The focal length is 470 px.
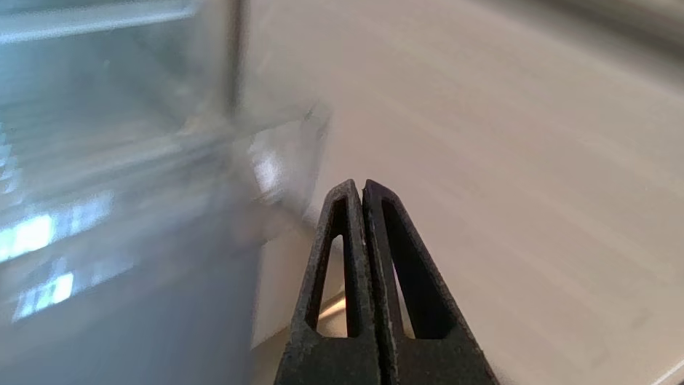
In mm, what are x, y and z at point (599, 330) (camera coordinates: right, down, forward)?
(192, 103, 358)

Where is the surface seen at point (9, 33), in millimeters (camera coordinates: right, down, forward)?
(-329, -157, 453)

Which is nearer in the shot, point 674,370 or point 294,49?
point 674,370

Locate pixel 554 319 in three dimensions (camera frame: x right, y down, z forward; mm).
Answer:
(169, 101, 381)

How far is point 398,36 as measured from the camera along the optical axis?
1.247 feet

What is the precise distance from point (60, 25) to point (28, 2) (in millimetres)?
34

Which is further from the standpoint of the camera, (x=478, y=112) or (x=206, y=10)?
(x=206, y=10)

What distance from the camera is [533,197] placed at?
354mm

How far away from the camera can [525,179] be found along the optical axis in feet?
1.155

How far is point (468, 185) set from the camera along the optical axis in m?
0.388

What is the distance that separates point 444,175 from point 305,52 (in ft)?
0.589

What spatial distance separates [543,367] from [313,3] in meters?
0.376

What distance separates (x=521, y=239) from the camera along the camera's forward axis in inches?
14.71

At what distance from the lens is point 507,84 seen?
335 mm

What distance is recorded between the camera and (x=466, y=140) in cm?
37.3

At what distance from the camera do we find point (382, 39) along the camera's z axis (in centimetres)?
39.1

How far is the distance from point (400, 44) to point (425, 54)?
0.024 m

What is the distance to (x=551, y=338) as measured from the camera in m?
0.390

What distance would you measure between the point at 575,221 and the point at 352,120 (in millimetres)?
211

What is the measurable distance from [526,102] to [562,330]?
18.5 centimetres

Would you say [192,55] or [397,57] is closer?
[397,57]
